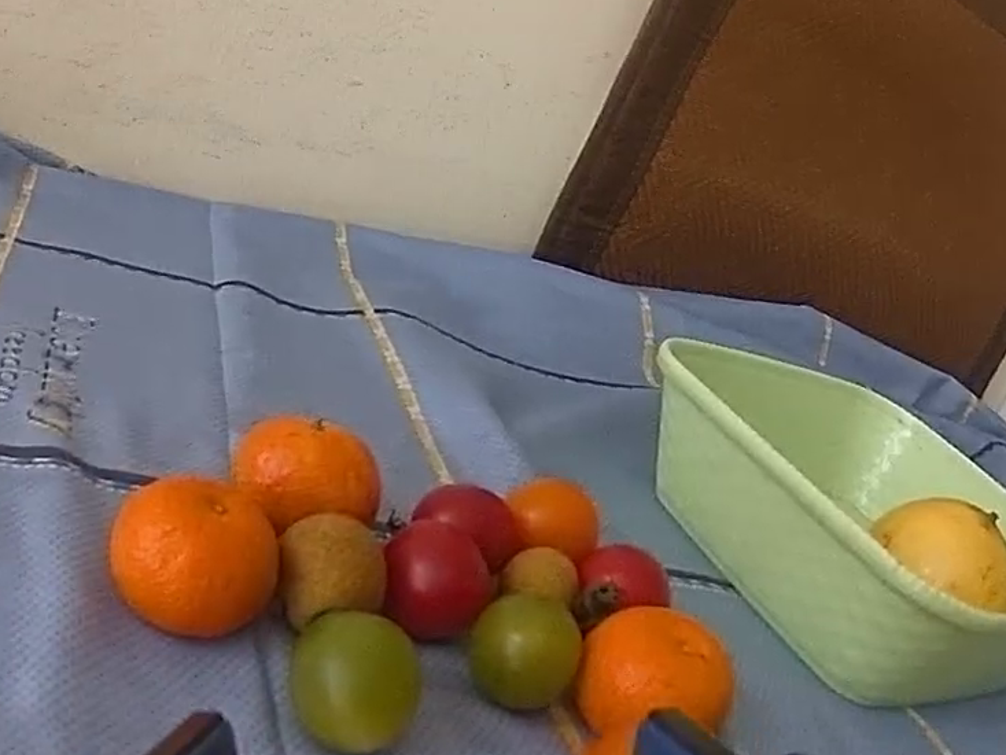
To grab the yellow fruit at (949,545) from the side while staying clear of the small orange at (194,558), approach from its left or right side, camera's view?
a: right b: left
a

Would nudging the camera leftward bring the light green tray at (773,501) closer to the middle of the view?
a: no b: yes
a

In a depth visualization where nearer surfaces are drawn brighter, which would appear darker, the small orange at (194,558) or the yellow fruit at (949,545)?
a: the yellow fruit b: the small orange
a

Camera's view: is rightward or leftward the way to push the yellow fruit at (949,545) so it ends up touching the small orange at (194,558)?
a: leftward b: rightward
a

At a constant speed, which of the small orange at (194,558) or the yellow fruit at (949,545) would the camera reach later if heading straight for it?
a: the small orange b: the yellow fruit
b

